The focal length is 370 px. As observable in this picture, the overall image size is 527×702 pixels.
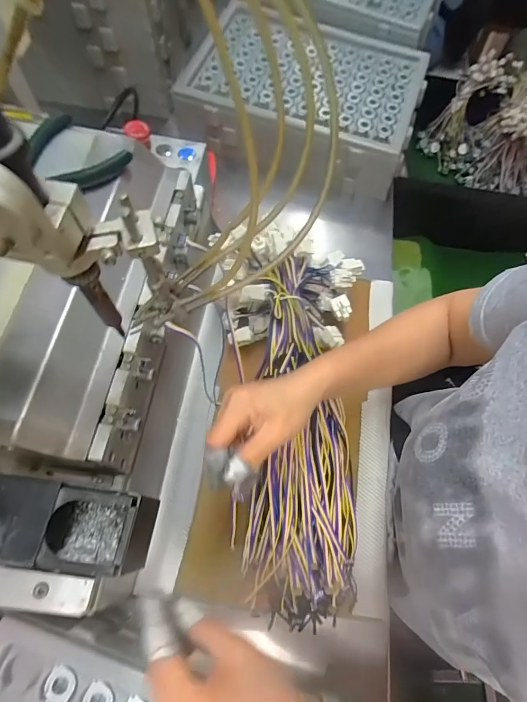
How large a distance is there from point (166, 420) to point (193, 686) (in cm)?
28.2

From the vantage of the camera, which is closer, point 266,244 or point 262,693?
point 262,693

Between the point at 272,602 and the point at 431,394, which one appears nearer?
the point at 272,602

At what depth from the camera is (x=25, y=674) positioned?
30.1 cm

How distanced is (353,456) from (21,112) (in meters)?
0.49

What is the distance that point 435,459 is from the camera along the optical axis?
252 millimetres

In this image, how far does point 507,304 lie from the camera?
0.31m

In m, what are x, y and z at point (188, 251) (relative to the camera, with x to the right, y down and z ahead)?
(-0.068, -0.086, 0.378)

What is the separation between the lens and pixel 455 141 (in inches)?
45.70

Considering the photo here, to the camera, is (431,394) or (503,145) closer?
(431,394)

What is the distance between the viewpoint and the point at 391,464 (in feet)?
1.39

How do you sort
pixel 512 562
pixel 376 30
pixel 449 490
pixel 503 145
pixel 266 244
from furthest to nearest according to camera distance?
1. pixel 503 145
2. pixel 376 30
3. pixel 266 244
4. pixel 449 490
5. pixel 512 562

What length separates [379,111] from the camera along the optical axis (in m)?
0.72

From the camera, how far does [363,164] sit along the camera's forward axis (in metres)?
0.69

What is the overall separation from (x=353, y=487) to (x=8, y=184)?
39.6cm

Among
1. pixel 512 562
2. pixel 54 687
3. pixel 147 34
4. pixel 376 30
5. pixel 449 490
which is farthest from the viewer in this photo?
pixel 376 30

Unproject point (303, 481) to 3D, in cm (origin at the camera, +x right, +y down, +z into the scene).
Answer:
(4.6, 15.2, 38.5)

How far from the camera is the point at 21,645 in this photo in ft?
1.00

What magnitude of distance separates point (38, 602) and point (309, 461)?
267mm

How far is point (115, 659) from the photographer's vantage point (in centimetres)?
29.6

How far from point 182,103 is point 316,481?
0.68m

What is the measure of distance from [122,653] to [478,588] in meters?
0.31

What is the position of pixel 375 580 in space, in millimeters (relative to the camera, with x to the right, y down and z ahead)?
(129, 268, 372)
